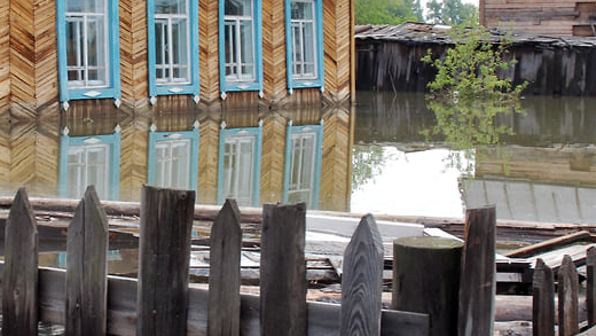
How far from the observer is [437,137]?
1535 centimetres

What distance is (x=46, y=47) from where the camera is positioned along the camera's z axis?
1454 centimetres

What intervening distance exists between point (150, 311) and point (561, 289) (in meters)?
1.77

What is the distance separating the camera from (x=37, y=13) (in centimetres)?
1431

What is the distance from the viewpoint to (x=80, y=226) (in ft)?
14.0

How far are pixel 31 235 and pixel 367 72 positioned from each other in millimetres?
22005

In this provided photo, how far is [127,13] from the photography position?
1568 cm

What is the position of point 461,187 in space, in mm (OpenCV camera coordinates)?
(1627, 184, 10420)

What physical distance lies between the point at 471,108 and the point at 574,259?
15636 millimetres

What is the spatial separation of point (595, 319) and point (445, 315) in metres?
1.30

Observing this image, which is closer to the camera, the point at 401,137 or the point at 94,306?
the point at 94,306

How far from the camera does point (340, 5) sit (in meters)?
20.3

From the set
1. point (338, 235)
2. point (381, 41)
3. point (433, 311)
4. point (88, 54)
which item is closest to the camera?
point (433, 311)

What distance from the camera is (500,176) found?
11397 mm

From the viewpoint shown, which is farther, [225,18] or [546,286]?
[225,18]

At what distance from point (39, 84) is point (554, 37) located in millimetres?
14982

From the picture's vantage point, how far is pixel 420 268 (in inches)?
153

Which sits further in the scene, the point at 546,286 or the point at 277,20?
the point at 277,20

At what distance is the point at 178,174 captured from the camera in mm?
10283

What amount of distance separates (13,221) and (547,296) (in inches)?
91.9

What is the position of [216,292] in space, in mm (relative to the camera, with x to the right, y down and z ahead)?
(-333, 502, 4083)

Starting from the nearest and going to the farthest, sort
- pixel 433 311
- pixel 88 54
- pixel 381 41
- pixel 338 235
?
pixel 433 311 → pixel 338 235 → pixel 88 54 → pixel 381 41

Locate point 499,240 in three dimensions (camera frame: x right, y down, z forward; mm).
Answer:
(1210, 430, 6350)
